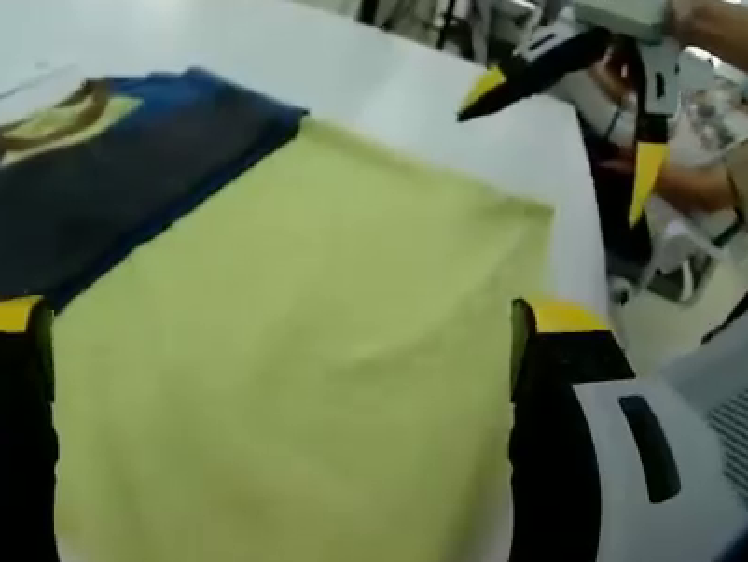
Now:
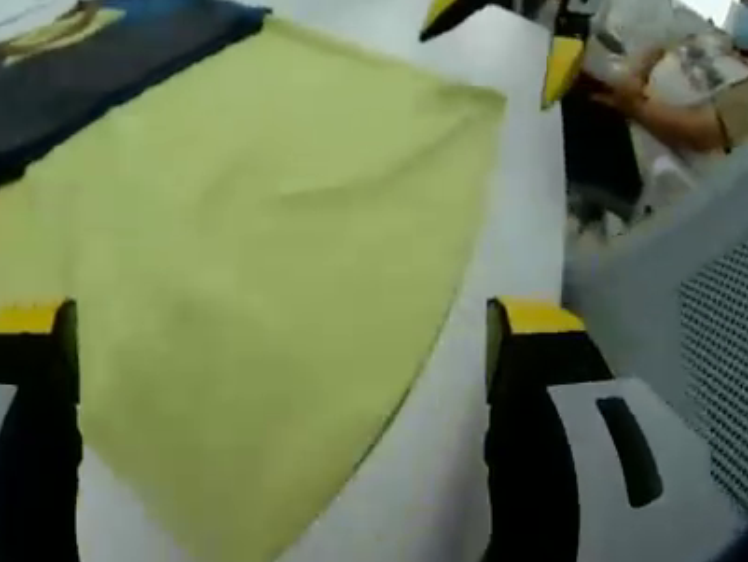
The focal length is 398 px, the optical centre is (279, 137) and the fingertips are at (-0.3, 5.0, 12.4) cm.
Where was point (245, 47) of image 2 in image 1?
[280, 158]
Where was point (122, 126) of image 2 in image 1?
[151, 270]
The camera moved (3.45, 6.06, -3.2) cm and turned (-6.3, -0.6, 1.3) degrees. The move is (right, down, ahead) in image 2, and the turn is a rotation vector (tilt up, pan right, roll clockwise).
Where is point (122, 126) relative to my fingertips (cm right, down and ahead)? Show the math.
Match in image 1: (151, 270)
Lens distortion: too large to triangulate
Estimated depth ≈ 24.1 cm
Right of the camera ≈ -10.1 cm
Down from the camera ≈ -0.7 cm
From the fingertips = (right, down, depth) - fingertips = (-10.1, -0.7, 24.1) - (-0.3, 5.0, 12.4) = (-9.8, -5.7, 11.7) cm
Is that point where the fingertips would close? no
